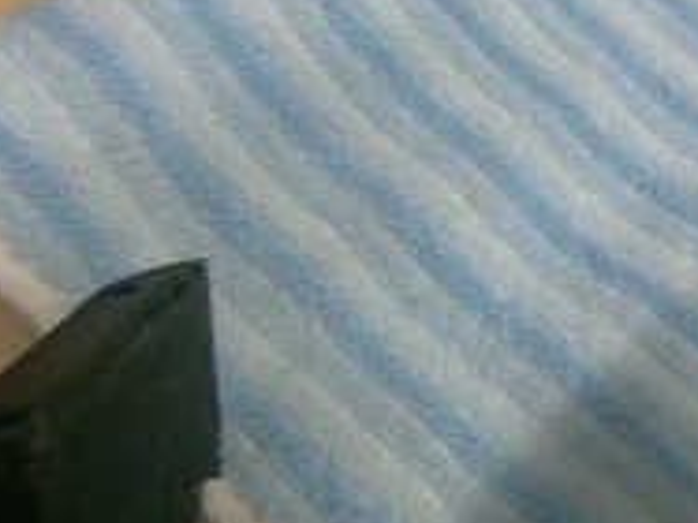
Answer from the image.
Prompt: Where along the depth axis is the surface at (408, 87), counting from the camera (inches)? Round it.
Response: 6 inches.

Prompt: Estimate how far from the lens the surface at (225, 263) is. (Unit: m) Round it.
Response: 0.14 metres.

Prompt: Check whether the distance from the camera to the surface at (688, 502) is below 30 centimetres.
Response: Yep.

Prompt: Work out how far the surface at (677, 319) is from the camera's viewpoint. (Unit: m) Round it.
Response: 0.14 metres.

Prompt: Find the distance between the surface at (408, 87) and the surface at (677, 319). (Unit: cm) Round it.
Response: 7 centimetres.

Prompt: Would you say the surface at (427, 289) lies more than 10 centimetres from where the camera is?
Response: Yep.

